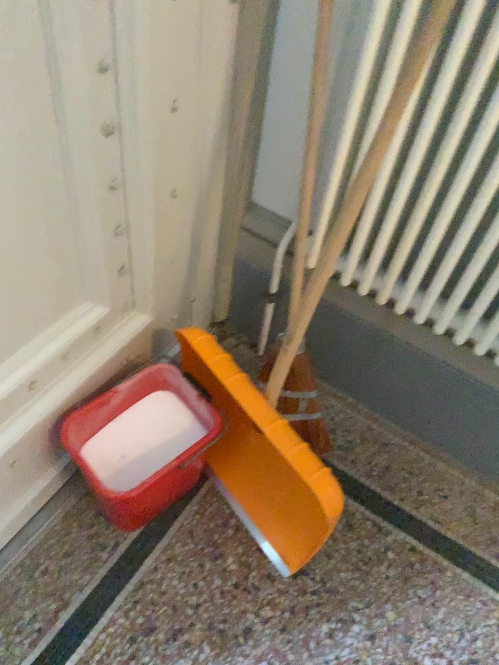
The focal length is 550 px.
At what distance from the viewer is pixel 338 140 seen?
108cm

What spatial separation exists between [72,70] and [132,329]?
0.61 meters

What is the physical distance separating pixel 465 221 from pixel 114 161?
0.64 meters

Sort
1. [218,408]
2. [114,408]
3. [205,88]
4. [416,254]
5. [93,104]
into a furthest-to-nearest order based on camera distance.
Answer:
[218,408], [114,408], [416,254], [205,88], [93,104]

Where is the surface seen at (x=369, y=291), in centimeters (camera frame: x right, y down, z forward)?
(29, -8, 132)

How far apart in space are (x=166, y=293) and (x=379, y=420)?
0.70 meters

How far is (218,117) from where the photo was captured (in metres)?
1.16

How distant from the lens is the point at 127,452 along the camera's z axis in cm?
125

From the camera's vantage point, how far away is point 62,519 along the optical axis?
127 centimetres

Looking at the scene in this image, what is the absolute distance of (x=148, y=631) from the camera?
3.72 ft

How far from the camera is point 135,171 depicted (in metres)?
1.00

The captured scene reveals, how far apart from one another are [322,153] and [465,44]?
1.09ft

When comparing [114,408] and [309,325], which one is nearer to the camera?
[114,408]

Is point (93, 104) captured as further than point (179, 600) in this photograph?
No

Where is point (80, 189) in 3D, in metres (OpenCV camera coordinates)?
(-0.28, -0.23, 0.91)

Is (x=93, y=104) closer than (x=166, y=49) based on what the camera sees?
Yes

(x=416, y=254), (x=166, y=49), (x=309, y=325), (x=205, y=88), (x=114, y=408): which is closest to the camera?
(x=166, y=49)

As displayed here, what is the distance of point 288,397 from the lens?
1370 mm

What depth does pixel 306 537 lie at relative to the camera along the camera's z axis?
1238 millimetres

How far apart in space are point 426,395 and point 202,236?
706mm

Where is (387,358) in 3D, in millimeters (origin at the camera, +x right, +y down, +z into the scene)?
(361, 86, 1431)

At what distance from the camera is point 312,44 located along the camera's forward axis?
1098 millimetres

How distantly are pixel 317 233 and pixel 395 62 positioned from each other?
33cm
